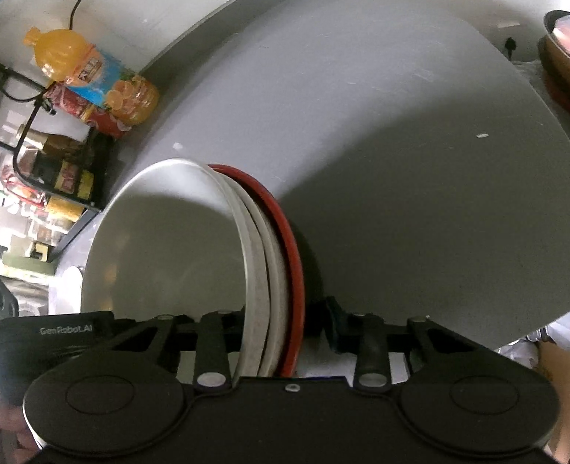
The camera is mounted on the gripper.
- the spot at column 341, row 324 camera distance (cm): 9.7
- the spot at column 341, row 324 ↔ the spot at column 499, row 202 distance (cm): 13.0
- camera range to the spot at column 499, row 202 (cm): 13.1
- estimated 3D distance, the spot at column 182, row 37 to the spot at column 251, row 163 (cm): 29.7
